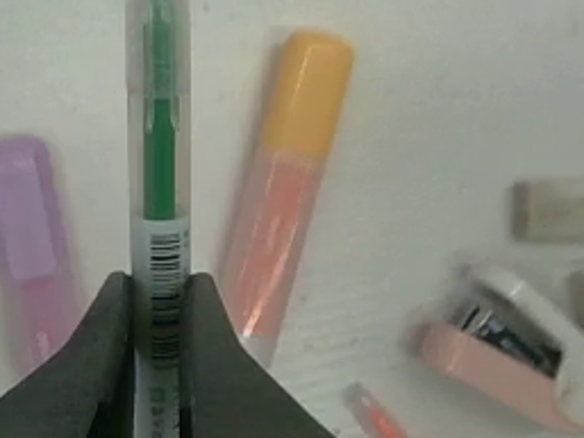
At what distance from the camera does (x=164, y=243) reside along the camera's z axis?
133mm

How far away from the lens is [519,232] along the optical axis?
331 millimetres

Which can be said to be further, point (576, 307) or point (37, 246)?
point (576, 307)

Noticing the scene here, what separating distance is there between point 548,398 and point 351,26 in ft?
0.472

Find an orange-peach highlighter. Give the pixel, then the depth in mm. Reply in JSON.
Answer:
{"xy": [280, 191], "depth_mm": 292}

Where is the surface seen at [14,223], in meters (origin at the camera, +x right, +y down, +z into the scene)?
(-0.087, 0.001, 0.272)

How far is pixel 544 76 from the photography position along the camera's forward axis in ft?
1.097

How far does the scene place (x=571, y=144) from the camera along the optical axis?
1.106 ft

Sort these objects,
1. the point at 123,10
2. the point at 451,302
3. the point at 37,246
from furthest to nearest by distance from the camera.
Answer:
the point at 451,302, the point at 123,10, the point at 37,246

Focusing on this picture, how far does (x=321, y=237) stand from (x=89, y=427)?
0.227 m

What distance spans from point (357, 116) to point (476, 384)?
9.9 cm

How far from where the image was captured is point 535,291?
0.304 meters

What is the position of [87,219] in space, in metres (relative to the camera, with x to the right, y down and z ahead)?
(-0.068, 0.000, 0.290)

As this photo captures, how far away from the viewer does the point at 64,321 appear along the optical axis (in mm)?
278

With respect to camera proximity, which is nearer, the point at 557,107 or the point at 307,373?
the point at 307,373

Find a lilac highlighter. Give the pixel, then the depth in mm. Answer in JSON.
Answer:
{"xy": [26, 239], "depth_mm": 272}

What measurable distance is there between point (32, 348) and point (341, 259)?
109 millimetres

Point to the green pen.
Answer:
(160,78)

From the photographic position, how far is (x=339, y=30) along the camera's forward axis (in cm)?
31.4

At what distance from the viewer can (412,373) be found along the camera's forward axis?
1.050 feet
